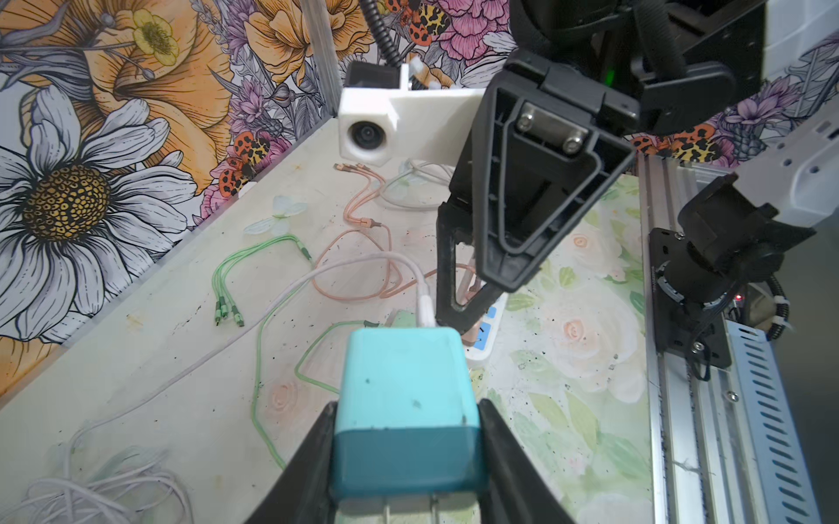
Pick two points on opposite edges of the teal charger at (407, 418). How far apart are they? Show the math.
Physical size ≈ 3.9 cm
Edges: (335, 422), (478, 416)
Size in the image = √((478 − 335)² + (422 − 416)²) = 143 px
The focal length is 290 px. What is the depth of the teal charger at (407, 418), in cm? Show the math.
Depth = focal length × physical size / size in the image = 290 × 3.9 / 143 = 7.9 cm
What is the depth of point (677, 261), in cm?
36.5
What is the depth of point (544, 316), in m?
0.39
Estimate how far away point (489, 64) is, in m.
0.61
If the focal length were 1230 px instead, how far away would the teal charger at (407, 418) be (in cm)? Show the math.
Depth = focal length × physical size / size in the image = 1230 × 3.9 / 143 = 33.5 cm
